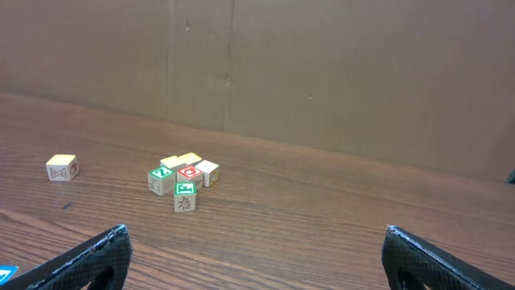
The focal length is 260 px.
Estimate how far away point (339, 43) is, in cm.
53.6
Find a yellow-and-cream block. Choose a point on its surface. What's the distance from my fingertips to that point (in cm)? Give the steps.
Where the fingertips would meet: at (254, 239), depth ≈ 9.5 cm
Yellow-and-cream block: at (61, 167), depth ≈ 39.2 cm
Ahead = object depth - fingertip depth = 39.2 - 9.5 = 29.7 cm
Right of the fingertips ≈ -29.4 cm
Down from the fingertips ≈ 0.2 cm
Distance = √(ahead² + right² + down²) = √(29.7² + (-29.4)² + 0.2²) = 41.8 cm
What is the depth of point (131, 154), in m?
0.500
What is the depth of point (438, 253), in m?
0.070
